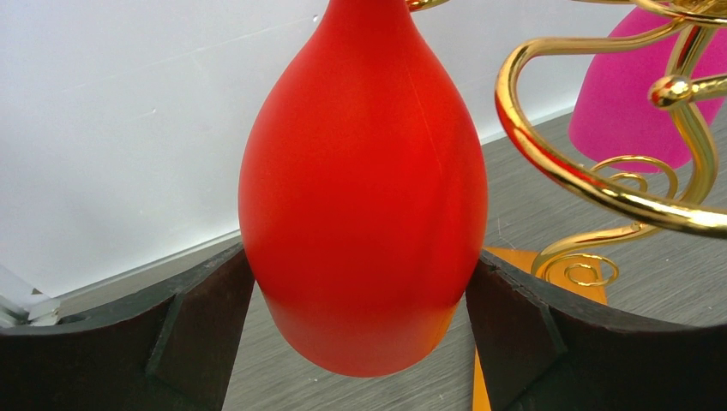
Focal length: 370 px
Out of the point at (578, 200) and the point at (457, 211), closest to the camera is the point at (457, 211).
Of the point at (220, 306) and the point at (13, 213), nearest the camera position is the point at (220, 306).
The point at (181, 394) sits nine centimetres from the camera.
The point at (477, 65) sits fifty centimetres from the camera.
